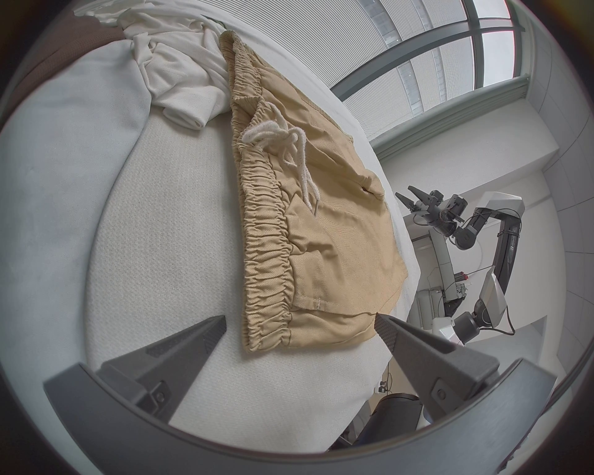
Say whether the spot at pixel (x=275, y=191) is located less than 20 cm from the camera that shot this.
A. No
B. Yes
B
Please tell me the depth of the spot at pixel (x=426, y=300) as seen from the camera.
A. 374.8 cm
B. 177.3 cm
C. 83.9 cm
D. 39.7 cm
B
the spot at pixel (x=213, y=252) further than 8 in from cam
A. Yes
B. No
B
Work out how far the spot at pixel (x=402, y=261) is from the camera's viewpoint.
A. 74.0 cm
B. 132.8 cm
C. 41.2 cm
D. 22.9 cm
C
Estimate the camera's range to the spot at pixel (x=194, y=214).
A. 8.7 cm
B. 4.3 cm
A
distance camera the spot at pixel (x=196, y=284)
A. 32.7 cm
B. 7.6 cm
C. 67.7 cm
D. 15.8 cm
B
